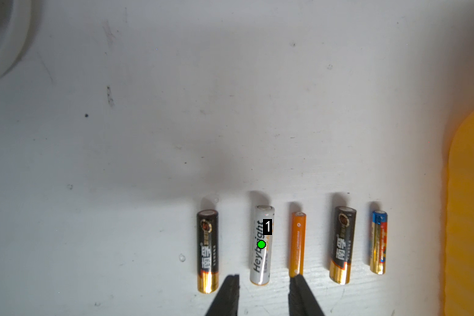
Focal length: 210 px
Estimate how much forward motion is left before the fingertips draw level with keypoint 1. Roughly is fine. The forward offset of keypoint 1 from the gripper's fingertips along the approach axis is 0.04m.
